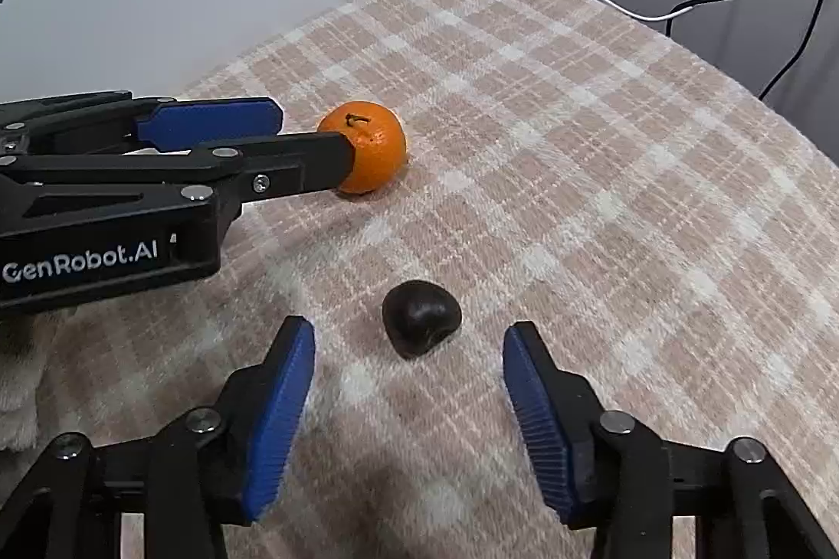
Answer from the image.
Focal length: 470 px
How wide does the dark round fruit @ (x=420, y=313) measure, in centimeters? 2.4
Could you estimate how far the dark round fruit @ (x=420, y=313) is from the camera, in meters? 0.144
